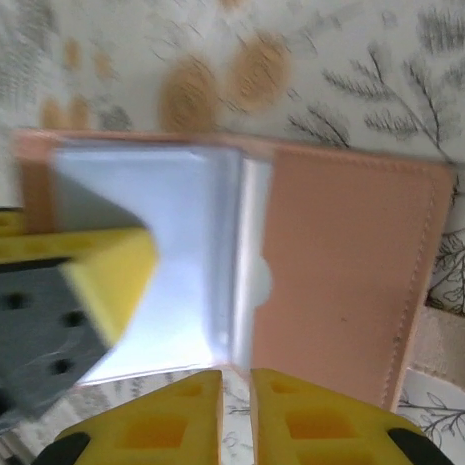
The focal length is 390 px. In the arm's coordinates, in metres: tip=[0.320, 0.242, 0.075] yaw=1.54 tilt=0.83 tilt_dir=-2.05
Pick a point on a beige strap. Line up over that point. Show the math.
Beige strap: pixel (456, 350)
Spot straight below the gripper: (341, 333)
Error right in the image ≈ 0.032 m
Error up in the image ≈ 0.000 m
Image right, in the arm's axes = (cos(yaw), sin(yaw)) = (cos(1.54), sin(1.54)) = (0.031, 1.000)
Image up, in the arm's axes = (-sin(yaw), cos(yaw)) = (-1.000, 0.031)
Move = error right × image right + error up × image up = 0.032 × (0.031, 1.000) + 0.000 × (-1.000, 0.031) = (0.001, 0.032) m
Goal = tip + move = (0.320, 0.242) + (0.001, 0.032) = (0.321, 0.274) m
Distance to move = √(0.001² + 0.032²) = 0.032 m
Lined up before the move (within 0.02 m)? 0.032 ≥ 0.02, so no
